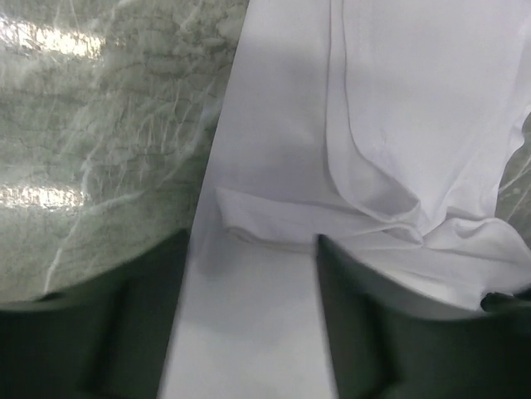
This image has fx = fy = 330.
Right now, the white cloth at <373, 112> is 0.11 metres from the gripper tips.
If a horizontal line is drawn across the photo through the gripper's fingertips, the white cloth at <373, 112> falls above it.
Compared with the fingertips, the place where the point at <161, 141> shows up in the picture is higher.
